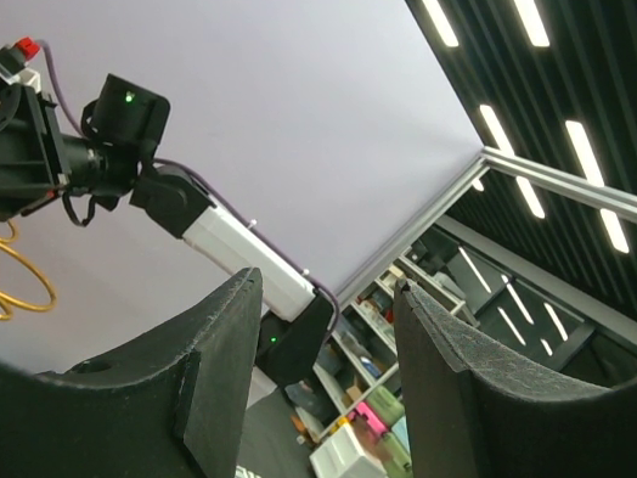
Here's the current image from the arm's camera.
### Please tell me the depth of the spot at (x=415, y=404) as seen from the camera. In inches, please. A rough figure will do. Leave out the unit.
4

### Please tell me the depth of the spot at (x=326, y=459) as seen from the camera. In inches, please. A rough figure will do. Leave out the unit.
143

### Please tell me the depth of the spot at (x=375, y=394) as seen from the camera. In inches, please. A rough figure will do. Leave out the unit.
164

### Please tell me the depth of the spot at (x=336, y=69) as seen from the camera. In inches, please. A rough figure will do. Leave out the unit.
33

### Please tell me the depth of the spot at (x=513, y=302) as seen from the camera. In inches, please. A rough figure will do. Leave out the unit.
180

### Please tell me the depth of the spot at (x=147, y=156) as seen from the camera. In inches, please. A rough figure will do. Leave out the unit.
20

